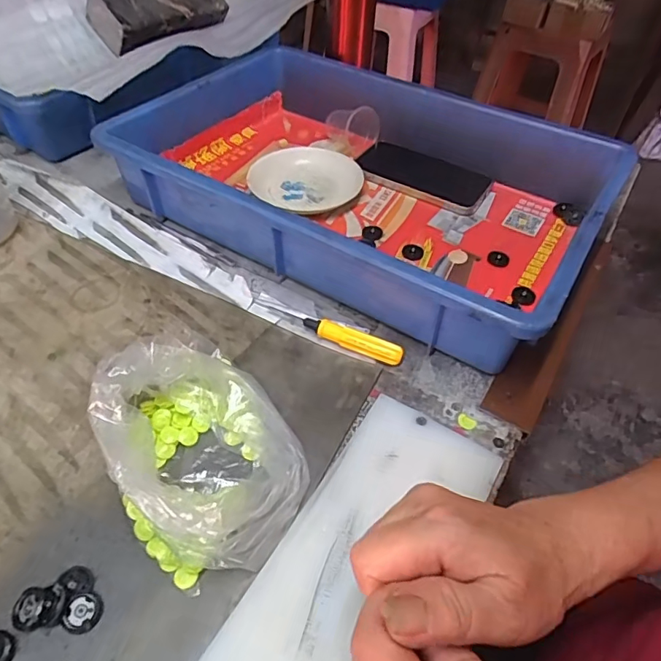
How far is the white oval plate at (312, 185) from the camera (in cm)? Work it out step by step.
Opposite edges: (248, 171), (362, 189)
Real span across the view ≈ 12.2 cm
Span in pixels = √((362 − 248)² + (189 − 171)²) = 115 px
Focal length ≈ 510 px
Distance = focal length × real span / span in pixels = 510 × 12.2 / 115 = 54.1 cm
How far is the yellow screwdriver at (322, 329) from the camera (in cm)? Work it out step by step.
Opposite edges: (257, 303), (402, 359)
Real span across the view ≈ 12.5 cm
Span in pixels = √((402 − 257)² + (359 − 303)²) = 155 px
Distance = focal length × real span / span in pixels = 510 × 12.5 / 155 = 41.1 cm
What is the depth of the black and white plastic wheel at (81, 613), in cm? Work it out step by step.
Opposite edges: (63, 613), (103, 612)
Real span across the view ≈ 2.1 cm
Span in pixels = √((103 − 63)² + (613 − 612)²) = 40 px
Distance = focal length × real span / span in pixels = 510 × 2.1 / 40 = 26.8 cm
